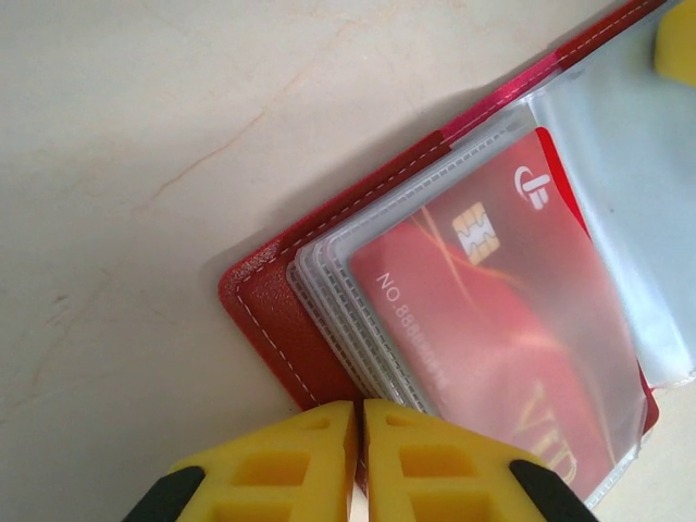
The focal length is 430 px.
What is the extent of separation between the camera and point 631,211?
0.118m

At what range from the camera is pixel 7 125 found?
0.219 feet

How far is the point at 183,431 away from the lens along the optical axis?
8.1 cm

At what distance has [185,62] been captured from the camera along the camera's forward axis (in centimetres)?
7.6

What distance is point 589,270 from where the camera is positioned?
0.324 ft

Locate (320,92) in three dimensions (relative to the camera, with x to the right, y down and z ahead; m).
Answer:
(-0.006, -0.034, 0.086)

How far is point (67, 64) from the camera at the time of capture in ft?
0.227

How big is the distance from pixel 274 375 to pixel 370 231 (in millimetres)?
35

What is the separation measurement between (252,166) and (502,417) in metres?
0.074

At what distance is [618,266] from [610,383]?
0.107 feet

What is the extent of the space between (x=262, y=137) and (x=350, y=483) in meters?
0.064

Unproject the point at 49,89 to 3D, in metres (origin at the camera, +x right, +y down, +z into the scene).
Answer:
(-0.049, -0.028, 0.069)

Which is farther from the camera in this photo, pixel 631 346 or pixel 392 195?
pixel 631 346

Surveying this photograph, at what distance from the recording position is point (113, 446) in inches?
3.02

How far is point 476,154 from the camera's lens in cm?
8.7

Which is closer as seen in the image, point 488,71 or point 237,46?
point 237,46

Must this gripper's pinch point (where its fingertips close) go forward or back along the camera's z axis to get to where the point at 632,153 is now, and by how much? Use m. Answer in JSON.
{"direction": "forward", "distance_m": 0.024}

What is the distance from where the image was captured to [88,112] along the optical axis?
0.071 m

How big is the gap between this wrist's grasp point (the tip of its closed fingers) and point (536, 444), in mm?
42

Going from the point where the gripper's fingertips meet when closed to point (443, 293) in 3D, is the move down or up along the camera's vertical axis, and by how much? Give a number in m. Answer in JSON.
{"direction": "up", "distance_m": 0.029}

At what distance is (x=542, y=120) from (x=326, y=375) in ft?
0.262

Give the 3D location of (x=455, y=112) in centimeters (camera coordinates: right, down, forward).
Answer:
(2.5, -3.4, 9.9)

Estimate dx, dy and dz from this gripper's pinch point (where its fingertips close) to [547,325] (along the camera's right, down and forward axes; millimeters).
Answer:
(43, -20, 1)

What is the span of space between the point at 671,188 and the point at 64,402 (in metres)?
0.158
